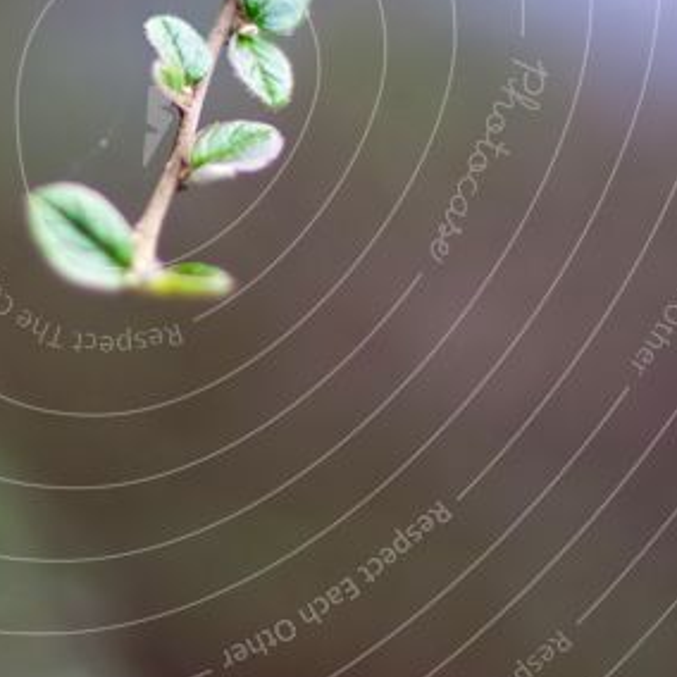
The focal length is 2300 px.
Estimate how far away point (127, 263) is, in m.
0.182
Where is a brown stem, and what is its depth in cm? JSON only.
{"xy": [215, 48], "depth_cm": 19.9}
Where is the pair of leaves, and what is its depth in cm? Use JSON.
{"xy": [106, 246], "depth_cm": 18.4}
